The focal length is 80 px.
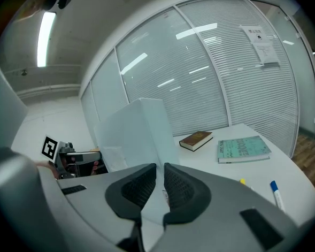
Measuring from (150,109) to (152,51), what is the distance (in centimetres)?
109.2

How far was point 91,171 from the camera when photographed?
0.207 m

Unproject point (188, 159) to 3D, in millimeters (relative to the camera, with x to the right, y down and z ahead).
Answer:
(186, 202, 453)

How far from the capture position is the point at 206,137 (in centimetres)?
53.9

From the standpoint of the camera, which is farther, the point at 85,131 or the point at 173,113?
the point at 85,131

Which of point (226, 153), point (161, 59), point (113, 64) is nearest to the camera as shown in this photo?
point (226, 153)

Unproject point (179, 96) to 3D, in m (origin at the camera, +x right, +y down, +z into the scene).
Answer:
(0.230, -0.308, 0.798)

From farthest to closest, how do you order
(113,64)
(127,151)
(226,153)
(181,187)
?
(113,64)
(226,153)
(127,151)
(181,187)

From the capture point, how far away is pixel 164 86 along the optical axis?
32.77 inches

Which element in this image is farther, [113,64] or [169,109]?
[113,64]

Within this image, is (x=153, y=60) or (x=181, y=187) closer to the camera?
(x=181, y=187)

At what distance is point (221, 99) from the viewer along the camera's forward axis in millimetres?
618

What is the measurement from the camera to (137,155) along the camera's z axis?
120 mm

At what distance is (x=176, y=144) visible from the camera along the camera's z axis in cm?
72.0

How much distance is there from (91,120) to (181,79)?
7.984 feet

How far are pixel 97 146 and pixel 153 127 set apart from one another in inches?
113.04

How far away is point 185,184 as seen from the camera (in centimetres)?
6.1

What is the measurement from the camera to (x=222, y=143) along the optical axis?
1.309 ft

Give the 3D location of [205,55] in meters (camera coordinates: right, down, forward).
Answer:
(0.465, -0.676, 0.555)

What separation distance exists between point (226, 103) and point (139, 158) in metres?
0.863

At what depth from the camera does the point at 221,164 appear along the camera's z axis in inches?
12.12

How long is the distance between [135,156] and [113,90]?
4.790 feet

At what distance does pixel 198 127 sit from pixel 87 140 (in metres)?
3.098
